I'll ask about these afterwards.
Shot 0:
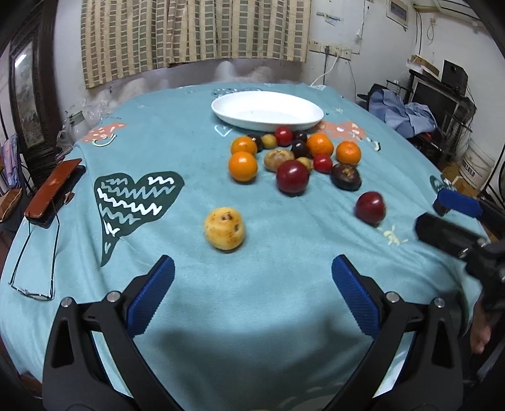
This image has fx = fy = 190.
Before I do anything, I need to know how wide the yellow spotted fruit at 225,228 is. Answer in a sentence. The width across the yellow spotted fruit at 225,228 works out to 37 mm.
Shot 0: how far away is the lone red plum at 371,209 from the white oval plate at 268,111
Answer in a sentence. As the crow flies, the white oval plate at 268,111 to the lone red plum at 371,209 is 362 mm.
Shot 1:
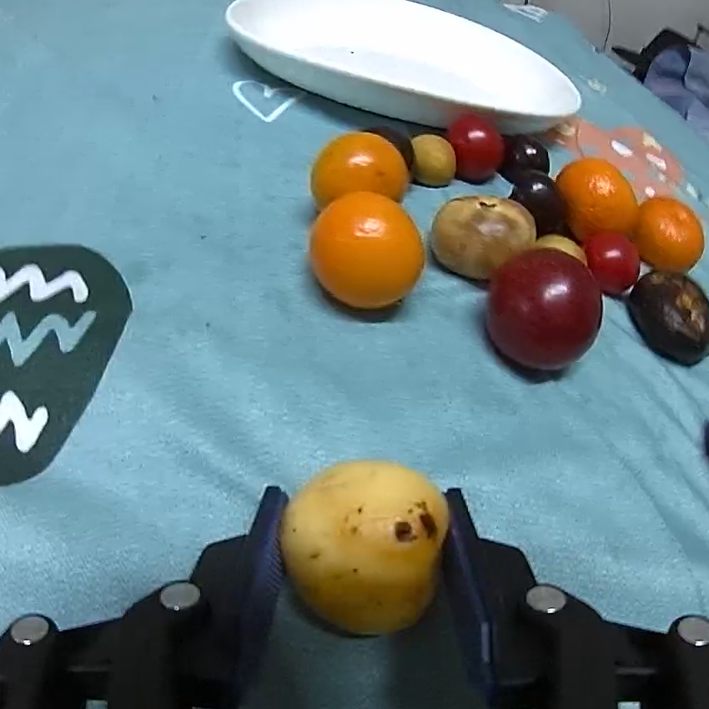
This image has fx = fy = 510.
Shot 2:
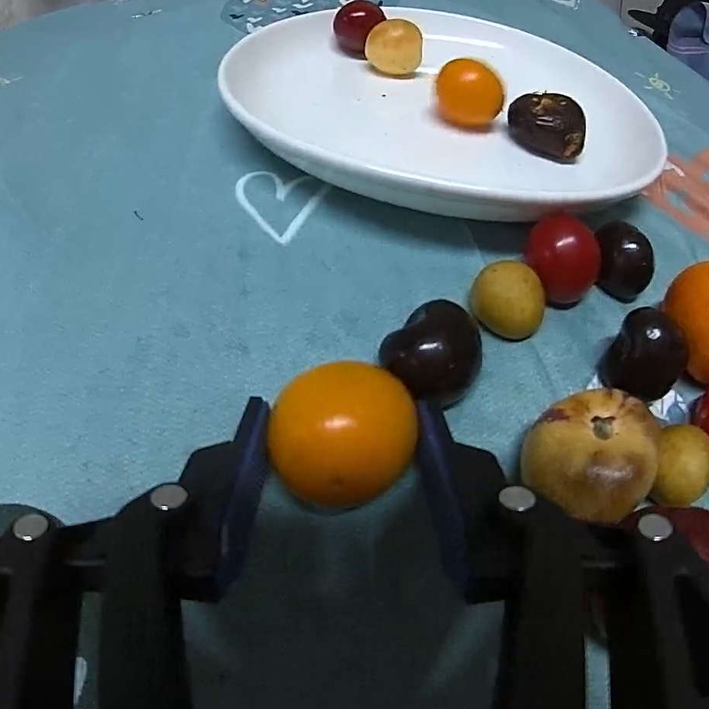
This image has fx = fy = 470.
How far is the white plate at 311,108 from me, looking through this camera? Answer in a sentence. The white plate at 311,108 is at a depth of 252 mm.
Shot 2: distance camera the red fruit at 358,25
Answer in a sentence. Measured from the camera, the red fruit at 358,25 is 285 mm away.
